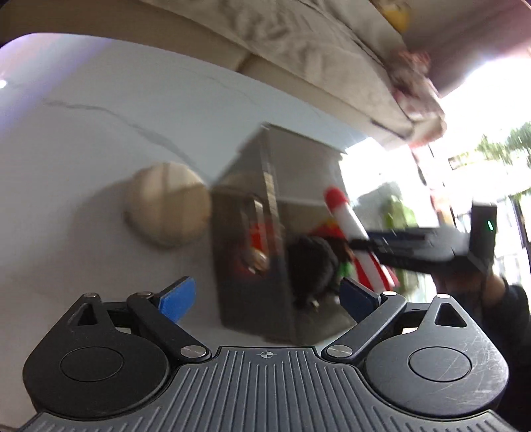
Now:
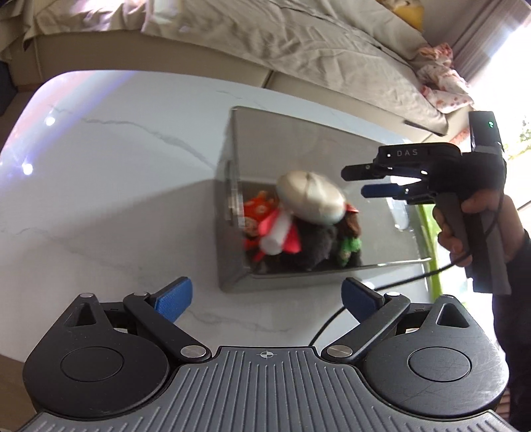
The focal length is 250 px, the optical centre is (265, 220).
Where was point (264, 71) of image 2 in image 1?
[241, 52]
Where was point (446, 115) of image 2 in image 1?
[414, 122]
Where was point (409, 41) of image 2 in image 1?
[389, 43]
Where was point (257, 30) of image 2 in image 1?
[246, 8]
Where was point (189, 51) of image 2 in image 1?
[168, 21]
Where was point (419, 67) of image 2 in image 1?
[393, 69]
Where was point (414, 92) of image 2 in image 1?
[387, 95]
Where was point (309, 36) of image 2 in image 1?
[298, 24]
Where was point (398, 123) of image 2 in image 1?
[365, 122]
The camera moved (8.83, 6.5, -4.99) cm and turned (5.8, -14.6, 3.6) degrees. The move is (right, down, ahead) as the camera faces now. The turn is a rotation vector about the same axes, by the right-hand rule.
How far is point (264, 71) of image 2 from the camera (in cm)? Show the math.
In image 1: (241, 52)
Lens distortion: too large to triangulate
Depth ~ 86.7 cm
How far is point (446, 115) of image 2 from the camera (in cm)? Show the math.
In image 1: (414, 122)
Lens distortion: too large to triangulate
Depth ~ 106.7 cm
